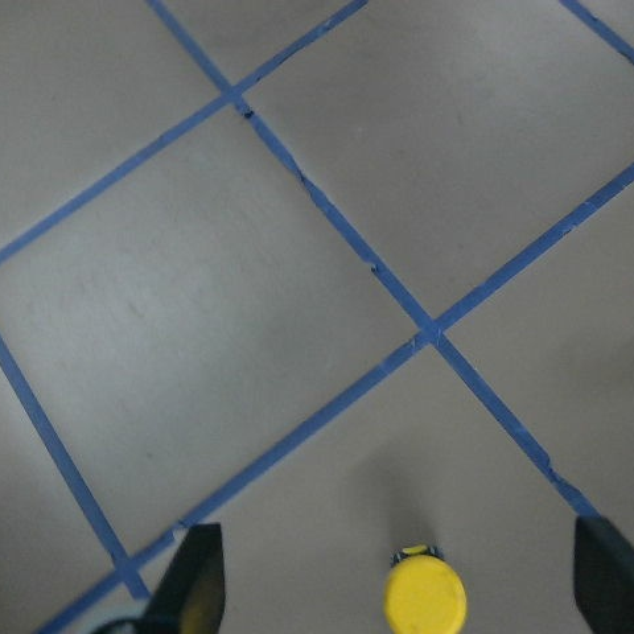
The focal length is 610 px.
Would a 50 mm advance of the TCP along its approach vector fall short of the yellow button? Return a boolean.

True

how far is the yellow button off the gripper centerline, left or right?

Right by 23 mm.

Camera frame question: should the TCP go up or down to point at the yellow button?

Down.

